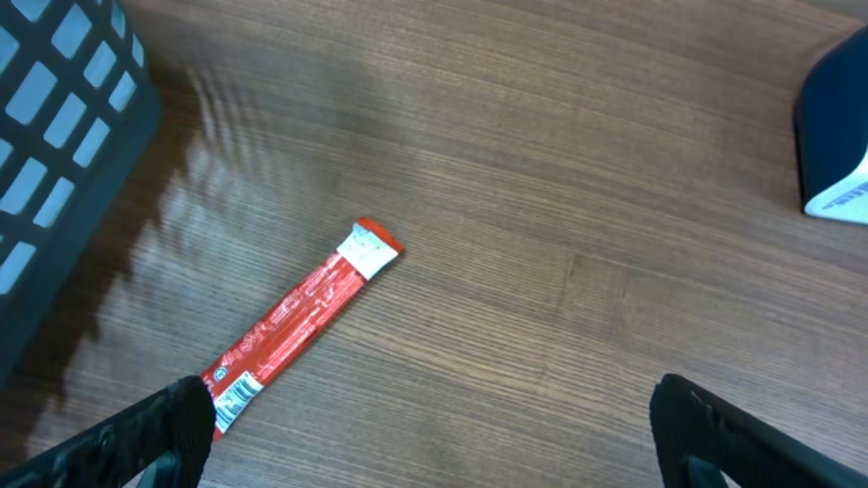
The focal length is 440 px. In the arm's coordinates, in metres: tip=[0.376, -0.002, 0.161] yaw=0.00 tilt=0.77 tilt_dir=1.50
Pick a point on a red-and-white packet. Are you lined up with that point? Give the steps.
Red-and-white packet: at (258, 358)
Spot straight below the gripper: (412, 391)
Offset right in the picture ≈ -0.087 m
Offset up in the picture ≈ 0.017 m
Picture right, in the arm's axes = (cos(yaw), sin(yaw)) = (cos(0.00), sin(0.00)) = (1.000, 0.000)
Picture up, in the arm's axes = (-sin(yaw), cos(yaw)) = (0.000, 1.000)
Move = offset right × picture right + offset up × picture up = -0.087 × (1.000, 0.000) + 0.017 × (0.000, 1.000) = (-0.087, 0.017) m
Goal = tip + move = (0.376, -0.002) + (-0.087, 0.017) = (0.289, 0.015) m
Length of the move = √((-0.087)² + 0.017²) = 0.089 m
Lined up (within 0.02 m)? 0.089 ≥ 0.02, so no
